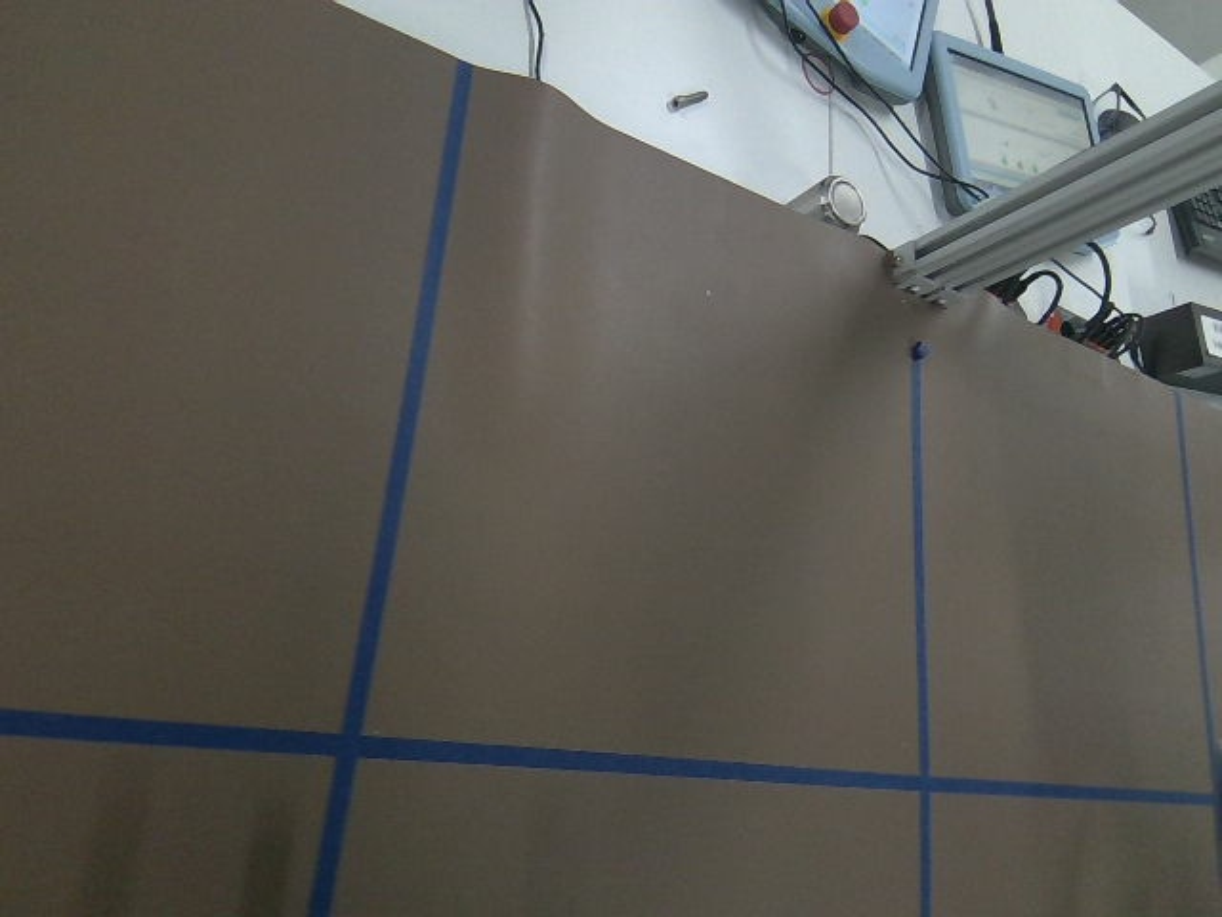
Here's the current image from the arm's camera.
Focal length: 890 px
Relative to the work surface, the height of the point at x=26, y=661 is 0 cm.
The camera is 44 cm above the work surface.
